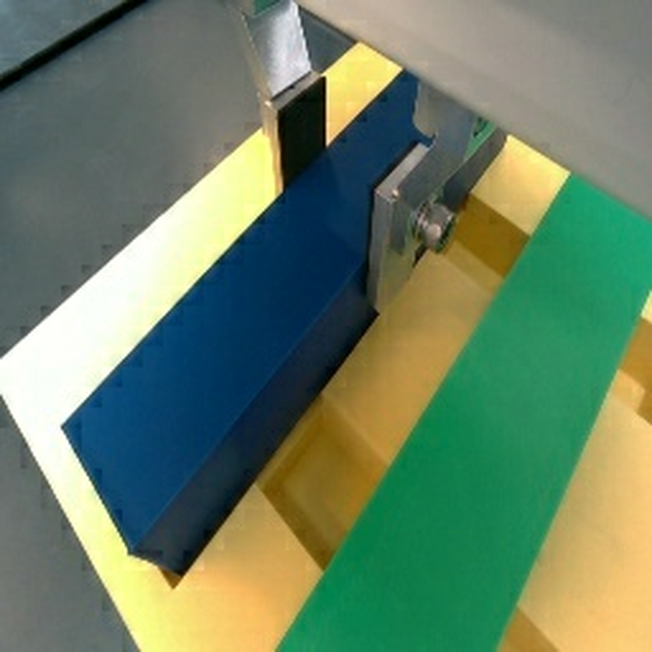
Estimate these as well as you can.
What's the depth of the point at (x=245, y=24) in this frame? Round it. 13cm
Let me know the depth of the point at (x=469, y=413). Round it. 11cm
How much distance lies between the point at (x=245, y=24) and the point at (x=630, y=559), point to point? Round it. 17cm
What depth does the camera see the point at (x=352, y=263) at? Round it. 14cm
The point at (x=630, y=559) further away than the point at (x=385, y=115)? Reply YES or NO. NO
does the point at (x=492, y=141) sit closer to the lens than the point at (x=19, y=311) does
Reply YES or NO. YES
